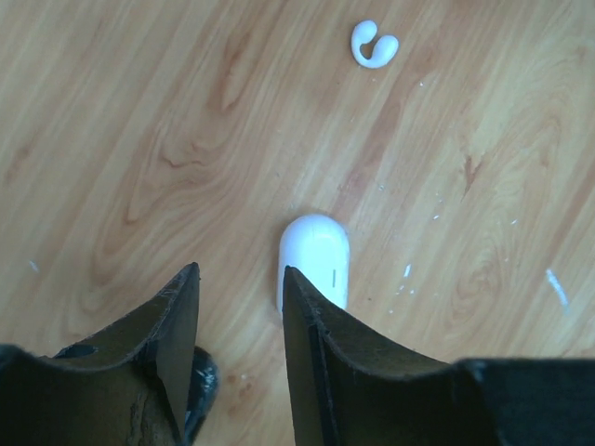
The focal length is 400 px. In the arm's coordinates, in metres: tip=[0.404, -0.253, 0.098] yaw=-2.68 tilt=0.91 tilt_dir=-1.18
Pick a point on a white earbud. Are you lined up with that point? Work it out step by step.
White earbud: pixel (363, 32)
Going straight down, the gripper lands at: (226, 258)
Gap right in the image ≈ 0.077 m
Gap up in the image ≈ 0.133 m
Image right, in the arm's axes = (cos(yaw), sin(yaw)) = (cos(-2.68), sin(-2.68)) = (-0.895, -0.445)
Image up, in the arm's axes = (-sin(yaw), cos(yaw)) = (0.445, -0.895)
Move = gap right × image right + gap up × image up = 0.077 × (-0.895, -0.445) + 0.133 × (0.445, -0.895) = (-0.010, -0.153) m
Goal = tip + move = (0.404, -0.253) + (-0.010, -0.153) = (0.394, -0.406) m
Distance to move = √((-0.010)² + (-0.153)²) = 0.153 m
Lined up (within 0.02 m)? 0.153 ≥ 0.02, so no
